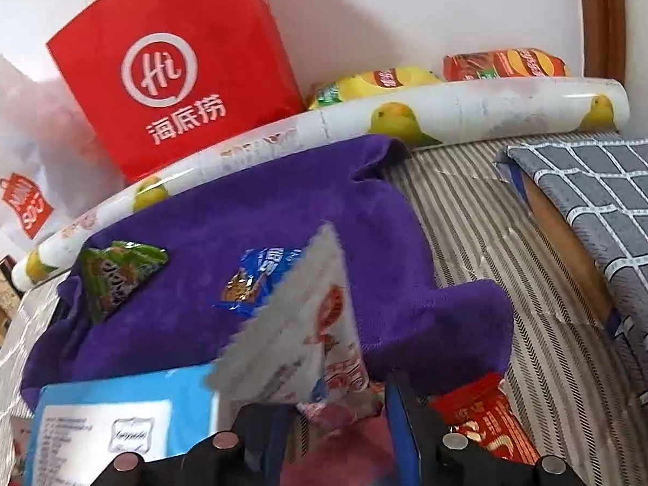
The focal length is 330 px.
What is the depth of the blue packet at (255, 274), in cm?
22.8
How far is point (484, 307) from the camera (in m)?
0.14
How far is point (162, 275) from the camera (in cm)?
27.0
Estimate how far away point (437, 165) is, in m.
0.28
